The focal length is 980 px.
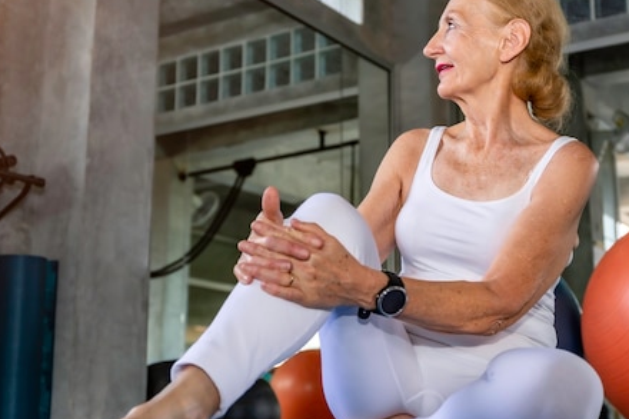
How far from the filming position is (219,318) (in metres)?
1.33

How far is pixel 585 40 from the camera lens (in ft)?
19.8

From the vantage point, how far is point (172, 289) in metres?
5.56

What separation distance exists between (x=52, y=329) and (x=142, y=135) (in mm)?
930

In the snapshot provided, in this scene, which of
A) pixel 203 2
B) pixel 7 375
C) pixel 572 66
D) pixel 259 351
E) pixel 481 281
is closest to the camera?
pixel 259 351

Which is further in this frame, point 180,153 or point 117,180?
point 180,153

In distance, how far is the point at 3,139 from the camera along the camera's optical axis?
3904 mm

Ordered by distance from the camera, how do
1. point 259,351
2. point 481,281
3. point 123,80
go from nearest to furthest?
1. point 259,351
2. point 481,281
3. point 123,80

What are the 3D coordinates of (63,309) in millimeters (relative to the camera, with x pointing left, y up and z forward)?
(969, -386, 3794)

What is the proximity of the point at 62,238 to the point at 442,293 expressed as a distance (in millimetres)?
2700

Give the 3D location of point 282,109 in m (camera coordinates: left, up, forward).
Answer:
(0.19, 0.60, 5.93)

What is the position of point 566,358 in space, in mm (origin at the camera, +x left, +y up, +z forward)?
(-359, -211, 1396)

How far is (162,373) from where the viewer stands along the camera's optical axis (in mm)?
3833

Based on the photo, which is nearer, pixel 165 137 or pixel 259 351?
pixel 259 351

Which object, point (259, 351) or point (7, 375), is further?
point (7, 375)

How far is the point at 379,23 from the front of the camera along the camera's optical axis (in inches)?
254

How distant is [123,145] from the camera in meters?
4.07

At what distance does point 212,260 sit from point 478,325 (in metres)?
4.42

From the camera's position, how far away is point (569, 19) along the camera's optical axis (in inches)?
240

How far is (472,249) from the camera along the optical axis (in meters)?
1.68

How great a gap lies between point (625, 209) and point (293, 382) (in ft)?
9.60

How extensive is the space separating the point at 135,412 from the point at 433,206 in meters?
0.72

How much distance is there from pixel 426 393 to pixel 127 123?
9.04ft
